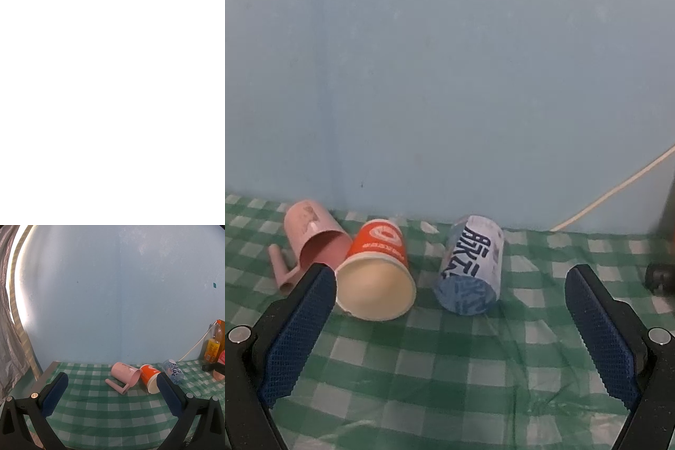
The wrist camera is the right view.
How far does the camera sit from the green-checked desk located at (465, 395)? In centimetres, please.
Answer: 27.6 centimetres
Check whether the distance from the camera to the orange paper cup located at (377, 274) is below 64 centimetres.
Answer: yes
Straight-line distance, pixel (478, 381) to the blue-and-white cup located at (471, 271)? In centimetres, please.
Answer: 11.1 centimetres
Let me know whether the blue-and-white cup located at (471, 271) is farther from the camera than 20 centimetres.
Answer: yes
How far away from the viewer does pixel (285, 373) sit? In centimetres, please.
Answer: 7.5 centimetres
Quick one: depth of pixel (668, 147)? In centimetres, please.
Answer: 37.5 centimetres
